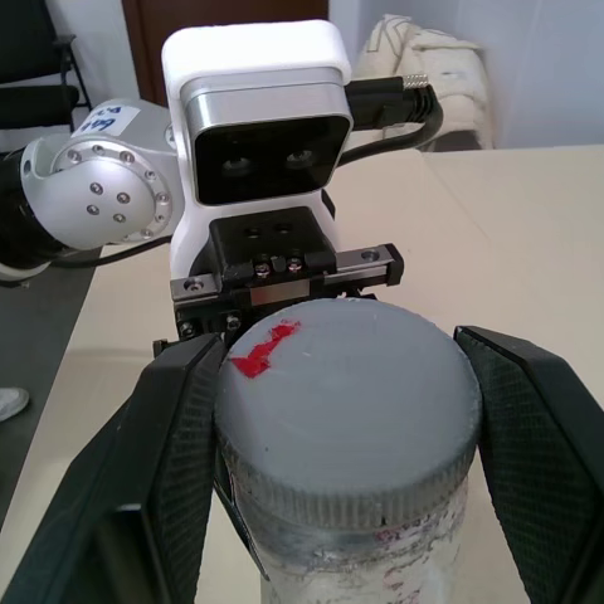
Question: The lid near (344, 402) less wide than 3 centimetres?
Answer: No.

Question: In this picture, how far from the camera is the lid near (344, 402), in centimeters? Answer in a sentence.
Answer: The camera is 8.5 centimetres from the lid near (344, 402).

